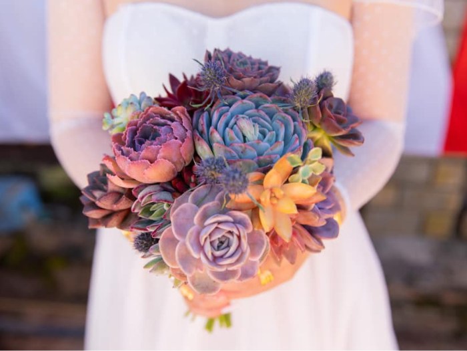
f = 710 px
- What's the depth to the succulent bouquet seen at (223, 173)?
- 60 centimeters
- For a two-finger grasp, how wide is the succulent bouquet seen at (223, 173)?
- 26 centimeters
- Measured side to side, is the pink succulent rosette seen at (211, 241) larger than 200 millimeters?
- no
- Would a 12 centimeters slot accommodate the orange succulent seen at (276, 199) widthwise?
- yes
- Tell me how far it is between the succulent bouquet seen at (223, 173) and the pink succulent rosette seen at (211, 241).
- 6 centimeters
